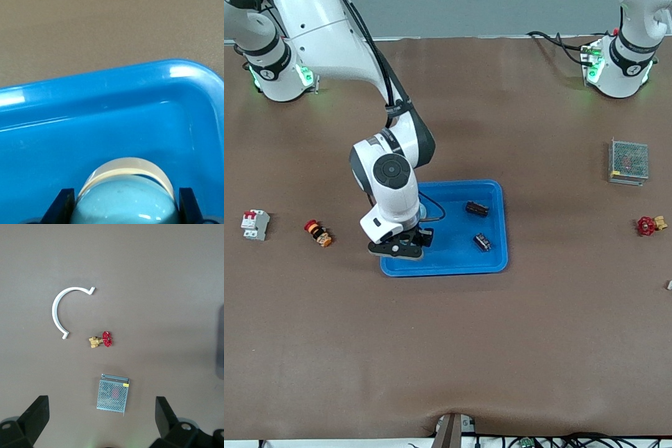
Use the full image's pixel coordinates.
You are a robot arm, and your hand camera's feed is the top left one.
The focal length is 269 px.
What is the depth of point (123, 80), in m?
0.15
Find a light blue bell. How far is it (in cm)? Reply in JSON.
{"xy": [127, 202], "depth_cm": 12.8}
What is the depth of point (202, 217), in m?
0.12
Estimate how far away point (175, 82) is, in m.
0.15
